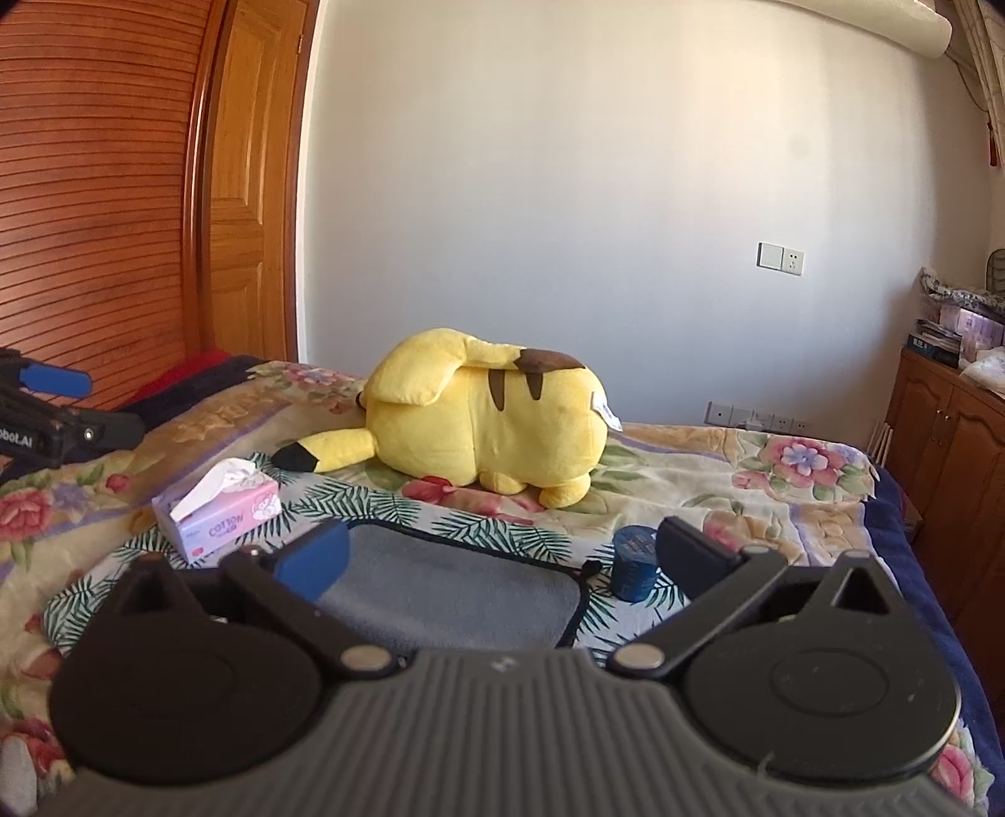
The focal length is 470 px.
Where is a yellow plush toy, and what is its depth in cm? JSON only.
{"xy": [462, 410], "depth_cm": 68.0}
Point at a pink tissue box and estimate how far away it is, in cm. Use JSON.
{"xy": [235, 511], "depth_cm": 47.6}
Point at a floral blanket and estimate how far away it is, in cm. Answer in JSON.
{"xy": [772, 494], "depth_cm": 70.3}
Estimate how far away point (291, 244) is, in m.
1.75
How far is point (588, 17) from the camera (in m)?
1.19
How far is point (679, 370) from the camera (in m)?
1.55
